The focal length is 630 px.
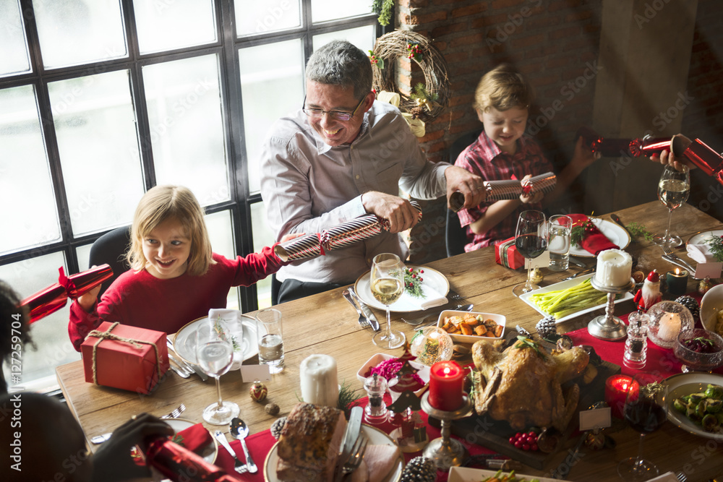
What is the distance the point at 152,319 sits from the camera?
210 cm

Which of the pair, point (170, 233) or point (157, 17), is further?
point (157, 17)

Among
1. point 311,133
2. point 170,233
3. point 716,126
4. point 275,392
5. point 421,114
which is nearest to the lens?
point 275,392

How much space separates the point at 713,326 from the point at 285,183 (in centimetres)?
152

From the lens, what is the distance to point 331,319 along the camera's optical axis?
1.98 m

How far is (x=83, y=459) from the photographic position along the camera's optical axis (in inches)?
43.5

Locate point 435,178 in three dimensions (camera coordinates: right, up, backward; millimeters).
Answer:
(316, 265, -2689)

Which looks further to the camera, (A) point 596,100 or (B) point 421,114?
(A) point 596,100

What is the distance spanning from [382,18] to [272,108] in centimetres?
69

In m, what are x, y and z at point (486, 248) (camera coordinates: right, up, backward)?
(0.47, -0.03, -2.37)

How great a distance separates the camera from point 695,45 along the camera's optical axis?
12.7 feet

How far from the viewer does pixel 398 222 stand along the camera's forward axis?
2131 mm

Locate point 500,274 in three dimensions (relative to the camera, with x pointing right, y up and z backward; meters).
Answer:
(0.49, -0.12, -2.20)

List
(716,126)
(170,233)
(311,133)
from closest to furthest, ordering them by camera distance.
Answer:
(170,233), (311,133), (716,126)

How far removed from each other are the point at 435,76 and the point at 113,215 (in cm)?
160

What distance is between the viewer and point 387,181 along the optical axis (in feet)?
8.67

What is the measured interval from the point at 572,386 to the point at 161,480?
3.17 ft

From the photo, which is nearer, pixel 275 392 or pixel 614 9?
pixel 275 392

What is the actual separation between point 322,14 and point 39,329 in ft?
6.19

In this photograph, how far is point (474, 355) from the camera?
1553 millimetres

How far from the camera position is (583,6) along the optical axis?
344 centimetres

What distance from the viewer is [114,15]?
247cm

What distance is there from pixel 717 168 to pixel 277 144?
61.1 inches
